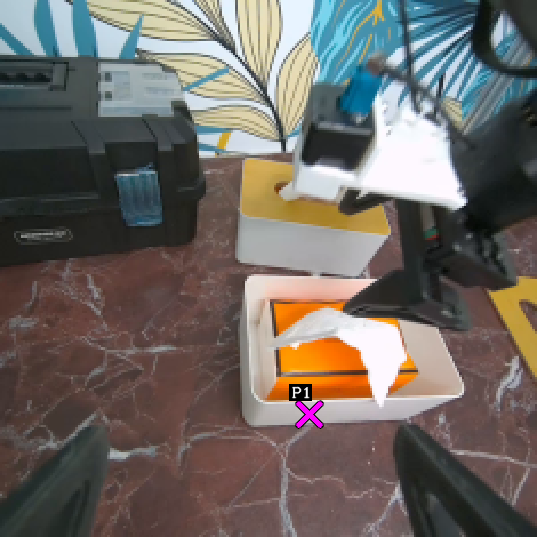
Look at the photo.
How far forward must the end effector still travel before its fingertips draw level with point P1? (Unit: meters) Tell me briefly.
Roughly 0.15 m ahead of the tips.
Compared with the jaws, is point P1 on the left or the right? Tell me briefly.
Right.
